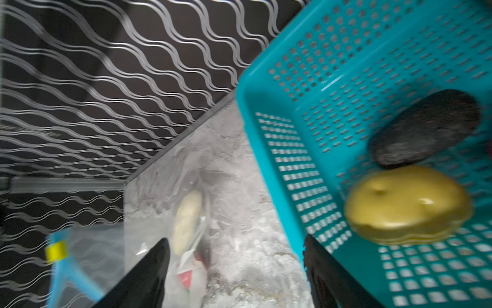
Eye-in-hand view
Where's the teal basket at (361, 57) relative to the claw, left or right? right
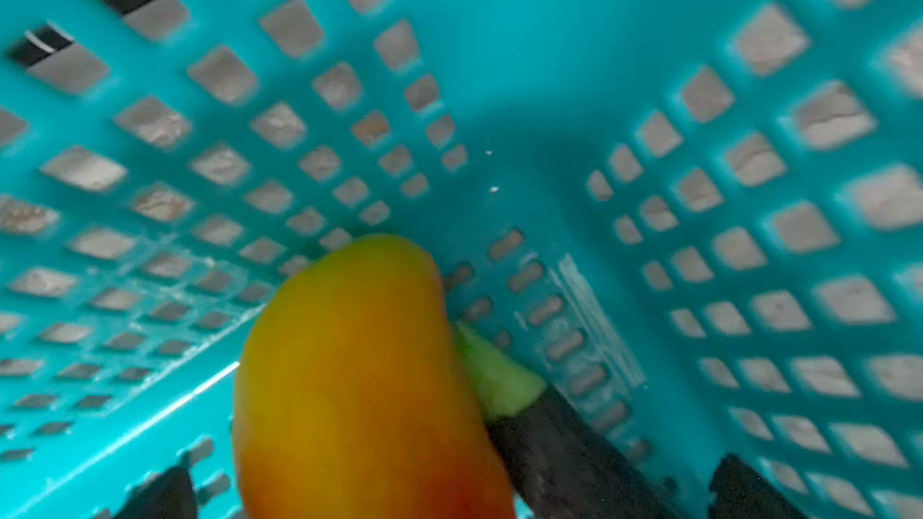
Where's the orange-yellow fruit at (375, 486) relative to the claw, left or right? left
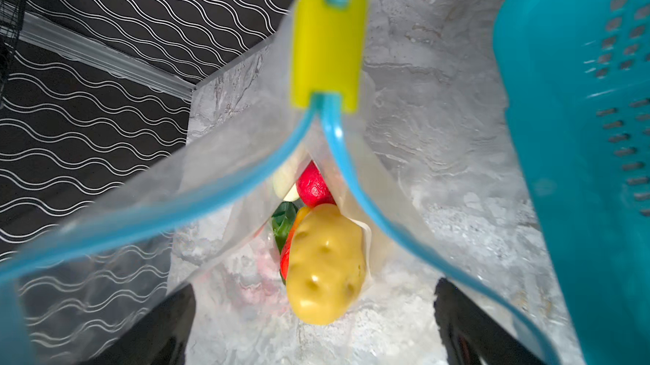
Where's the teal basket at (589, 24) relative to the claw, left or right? right
